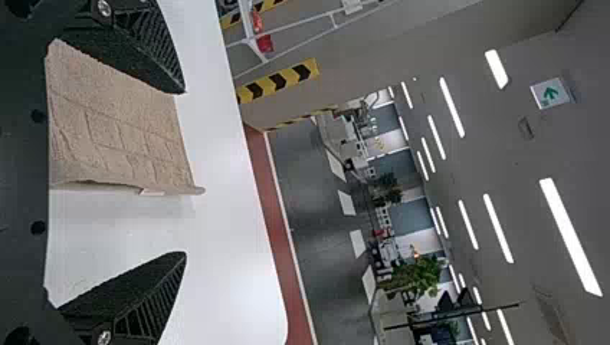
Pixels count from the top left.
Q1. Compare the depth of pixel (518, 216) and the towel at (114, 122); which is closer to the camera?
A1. towel at (114, 122)

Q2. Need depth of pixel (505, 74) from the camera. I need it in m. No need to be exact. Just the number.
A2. 3.6

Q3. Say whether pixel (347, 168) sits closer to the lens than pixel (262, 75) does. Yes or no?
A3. No.

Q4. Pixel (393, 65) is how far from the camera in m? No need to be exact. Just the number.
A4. 2.5

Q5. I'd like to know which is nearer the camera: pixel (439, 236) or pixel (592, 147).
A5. pixel (592, 147)

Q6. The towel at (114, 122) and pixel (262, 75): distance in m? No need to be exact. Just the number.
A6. 2.2

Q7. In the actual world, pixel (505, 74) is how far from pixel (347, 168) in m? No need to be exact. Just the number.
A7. 6.1

